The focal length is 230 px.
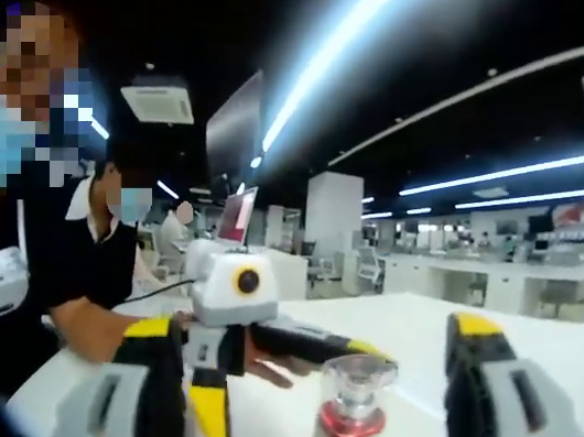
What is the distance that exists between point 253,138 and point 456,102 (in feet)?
9.05

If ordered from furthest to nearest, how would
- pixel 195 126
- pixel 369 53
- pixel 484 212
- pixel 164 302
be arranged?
pixel 484 212 → pixel 195 126 → pixel 369 53 → pixel 164 302

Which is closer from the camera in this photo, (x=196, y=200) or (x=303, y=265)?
(x=303, y=265)

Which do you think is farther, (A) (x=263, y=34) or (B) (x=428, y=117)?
(B) (x=428, y=117)

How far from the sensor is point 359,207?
5412mm

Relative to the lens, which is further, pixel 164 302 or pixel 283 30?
pixel 283 30

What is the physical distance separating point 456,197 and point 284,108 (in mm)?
4943

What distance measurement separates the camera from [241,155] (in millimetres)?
930

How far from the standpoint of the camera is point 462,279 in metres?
2.39

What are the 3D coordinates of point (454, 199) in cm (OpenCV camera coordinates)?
(421.4, -50.0, 494.6)

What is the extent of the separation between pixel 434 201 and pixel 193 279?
6.36 metres

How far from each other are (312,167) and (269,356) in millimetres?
5514

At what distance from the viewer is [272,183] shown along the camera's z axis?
592.0 centimetres

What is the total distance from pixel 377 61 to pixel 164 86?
2372 mm

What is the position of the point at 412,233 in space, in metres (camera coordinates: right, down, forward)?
(2.944, 0.382, 5.119)

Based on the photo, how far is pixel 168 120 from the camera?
2901 millimetres

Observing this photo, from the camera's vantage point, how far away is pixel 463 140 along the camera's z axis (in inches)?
111.80

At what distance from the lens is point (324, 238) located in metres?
5.09

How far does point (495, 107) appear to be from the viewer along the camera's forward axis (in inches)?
70.80

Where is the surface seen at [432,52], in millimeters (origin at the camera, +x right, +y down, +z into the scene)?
(1308, -1637, 1491)

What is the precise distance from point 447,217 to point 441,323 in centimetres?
594.9

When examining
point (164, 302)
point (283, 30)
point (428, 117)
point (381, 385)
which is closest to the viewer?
point (381, 385)

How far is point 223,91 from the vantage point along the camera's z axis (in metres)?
2.56
